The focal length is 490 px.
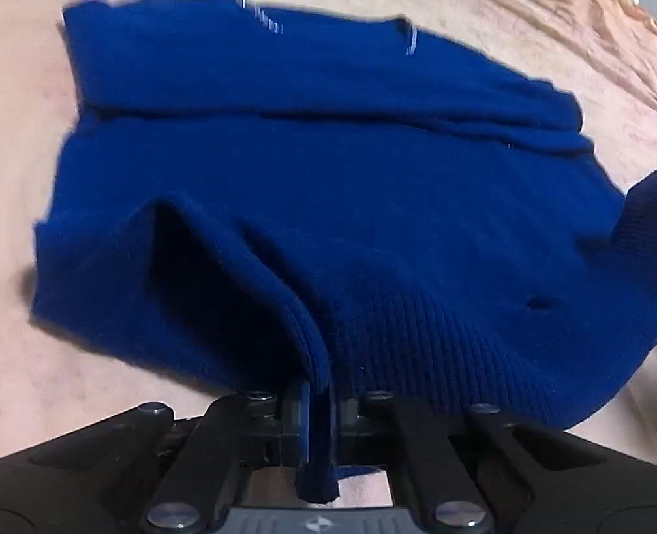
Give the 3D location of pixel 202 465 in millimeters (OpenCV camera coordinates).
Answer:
(-20, 31, 71)

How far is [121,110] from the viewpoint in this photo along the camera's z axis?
245 millimetres

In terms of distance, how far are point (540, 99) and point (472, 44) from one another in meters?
0.14

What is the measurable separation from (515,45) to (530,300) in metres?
0.48

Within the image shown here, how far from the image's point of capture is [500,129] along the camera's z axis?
0.36 metres

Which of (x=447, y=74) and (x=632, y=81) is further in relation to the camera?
(x=632, y=81)

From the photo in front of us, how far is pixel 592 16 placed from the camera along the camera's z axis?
774 mm

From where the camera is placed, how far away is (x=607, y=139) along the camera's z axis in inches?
18.15

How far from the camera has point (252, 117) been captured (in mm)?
280

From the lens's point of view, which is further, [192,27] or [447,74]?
[447,74]

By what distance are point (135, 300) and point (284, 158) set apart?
13.2 centimetres

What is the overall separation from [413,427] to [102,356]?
0.413 feet

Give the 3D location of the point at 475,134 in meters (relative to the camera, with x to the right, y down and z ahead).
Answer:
(0.111, -0.099, 0.348)

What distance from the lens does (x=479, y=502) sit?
6.2 centimetres

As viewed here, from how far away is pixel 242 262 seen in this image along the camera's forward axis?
0.15 metres

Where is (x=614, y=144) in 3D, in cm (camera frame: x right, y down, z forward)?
(31.6, -13.2, 46.2)

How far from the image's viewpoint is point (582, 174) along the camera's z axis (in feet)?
1.21

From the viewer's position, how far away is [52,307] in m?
0.16

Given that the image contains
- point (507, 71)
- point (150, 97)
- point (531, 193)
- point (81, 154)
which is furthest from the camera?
point (507, 71)

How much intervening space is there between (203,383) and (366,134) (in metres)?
0.20

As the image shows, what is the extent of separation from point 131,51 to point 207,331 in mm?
216

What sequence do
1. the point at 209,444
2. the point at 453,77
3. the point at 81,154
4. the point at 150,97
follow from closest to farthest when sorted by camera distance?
the point at 209,444
the point at 81,154
the point at 150,97
the point at 453,77

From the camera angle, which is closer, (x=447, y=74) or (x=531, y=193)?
(x=531, y=193)
